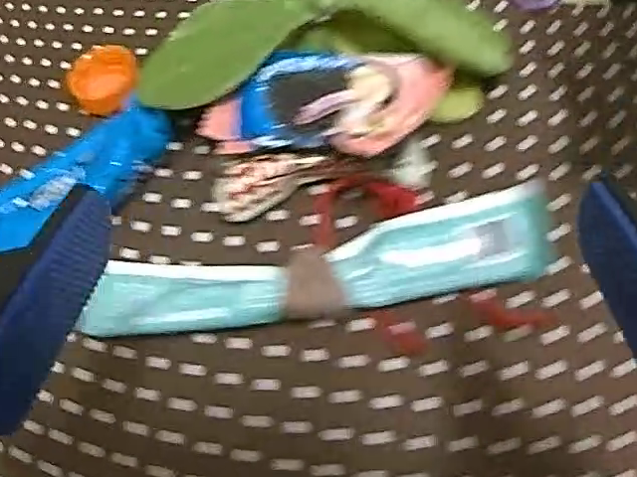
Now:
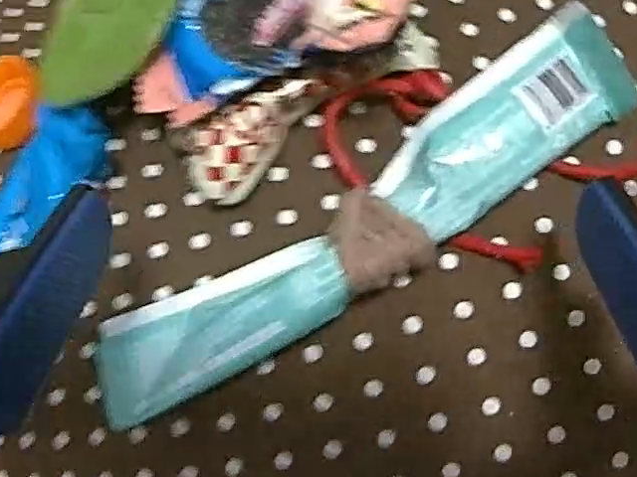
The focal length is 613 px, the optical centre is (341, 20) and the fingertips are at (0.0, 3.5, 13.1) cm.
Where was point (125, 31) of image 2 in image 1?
[212, 71]
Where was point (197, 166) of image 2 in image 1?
[223, 186]
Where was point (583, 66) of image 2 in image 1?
[523, 231]
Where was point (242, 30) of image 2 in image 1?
[293, 106]
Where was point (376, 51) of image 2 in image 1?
[373, 160]
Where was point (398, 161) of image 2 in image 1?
[358, 241]
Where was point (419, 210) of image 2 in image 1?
[352, 279]
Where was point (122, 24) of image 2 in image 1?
[211, 65]
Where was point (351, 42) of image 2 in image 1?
[355, 148]
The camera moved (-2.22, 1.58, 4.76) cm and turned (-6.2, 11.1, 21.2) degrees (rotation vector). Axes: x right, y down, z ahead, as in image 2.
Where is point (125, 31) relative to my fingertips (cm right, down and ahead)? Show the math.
In image 1: (212, 71)
Lens distortion: small
Without the rotation = (212, 71) rotated by (6.2, -11.1, -21.2) degrees = (102, 75)
Disparity in y = 75 - 31 = 44 px
Pixels from centre = 75 - 20 = 55 px
Depth = (focal length · move down - pixels from centre · move ahead) / disparity = (613 · 1.58 - 55 · 4.76) / 44 = (968.54 - 261.8) / 44 = 706.74 / 44 = 16.1 cm
Right of the camera ≈ -5.9 cm
Down from the camera ≈ 0.3 cm
From the fingertips = (right, down, depth) - fingertips = (-5.9, 0.3, 16.1) - (0.0, 3.5, 13.1) = (-5.9, -3.2, 3.0) cm
Would the fingertips close on that exact spot? no
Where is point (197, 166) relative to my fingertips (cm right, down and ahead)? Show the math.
In image 1: (223, 186)
Lens distortion: too large to triangulate
Estimated depth ≈ 14.9 cm
Right of the camera ≈ -3.6 cm
Down from the camera ≈ 3.7 cm
From the fingertips = (right, down, depth) - fingertips = (-3.6, 3.7, 14.9) - (0.0, 3.5, 13.1) = (-3.6, 0.2, 1.8) cm
Would the fingertips close on that exact spot? no
